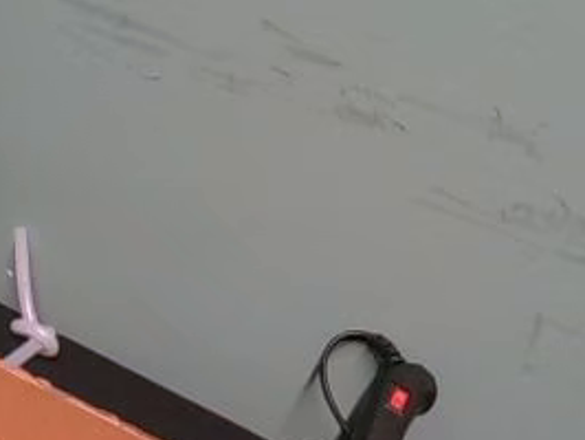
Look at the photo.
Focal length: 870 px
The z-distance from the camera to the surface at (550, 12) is 36 cm.
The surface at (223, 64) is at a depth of 40 cm.
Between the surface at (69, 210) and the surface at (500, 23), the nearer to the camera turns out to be the surface at (500, 23).
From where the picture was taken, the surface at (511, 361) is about 39 cm away.
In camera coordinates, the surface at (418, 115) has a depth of 38 cm.
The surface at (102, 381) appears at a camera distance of 42 cm.
